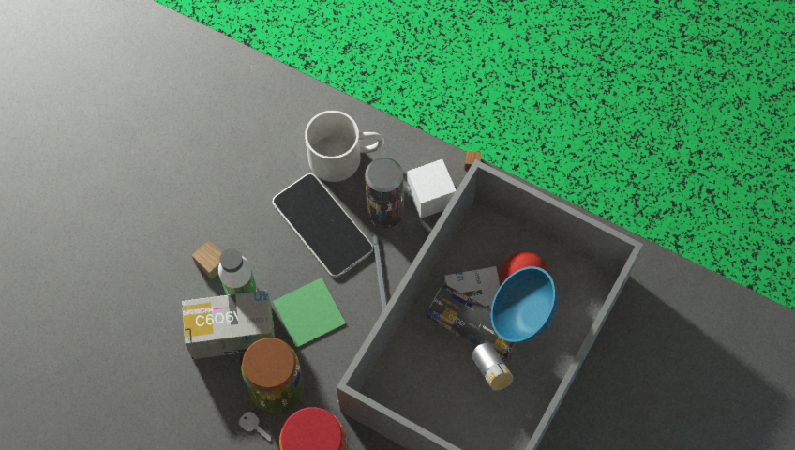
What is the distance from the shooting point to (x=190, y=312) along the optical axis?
5.949 ft

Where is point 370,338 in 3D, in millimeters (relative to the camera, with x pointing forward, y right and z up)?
(1746, -35, -151)

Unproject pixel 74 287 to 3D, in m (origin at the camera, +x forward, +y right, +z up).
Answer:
(1.904, -0.466, -0.090)

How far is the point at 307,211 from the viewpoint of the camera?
1940 mm

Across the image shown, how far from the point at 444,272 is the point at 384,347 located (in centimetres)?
14.4

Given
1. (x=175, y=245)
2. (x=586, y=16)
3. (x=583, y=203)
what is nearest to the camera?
(x=175, y=245)

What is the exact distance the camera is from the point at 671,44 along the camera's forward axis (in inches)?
120.90

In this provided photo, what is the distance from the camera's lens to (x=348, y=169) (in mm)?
1944

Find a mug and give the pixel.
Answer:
(337, 145)

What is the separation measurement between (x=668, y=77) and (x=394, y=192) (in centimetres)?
139.3

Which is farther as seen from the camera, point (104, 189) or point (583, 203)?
point (583, 203)

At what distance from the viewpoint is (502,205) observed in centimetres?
191.1

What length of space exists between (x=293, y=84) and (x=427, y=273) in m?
0.381

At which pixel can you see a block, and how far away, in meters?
(430, 187), 1.903 meters

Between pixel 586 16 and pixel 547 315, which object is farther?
pixel 586 16

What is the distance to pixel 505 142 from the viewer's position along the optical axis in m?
2.972

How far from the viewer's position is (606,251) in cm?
185.9

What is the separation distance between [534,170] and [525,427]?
1204 mm

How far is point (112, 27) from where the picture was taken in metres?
2.075
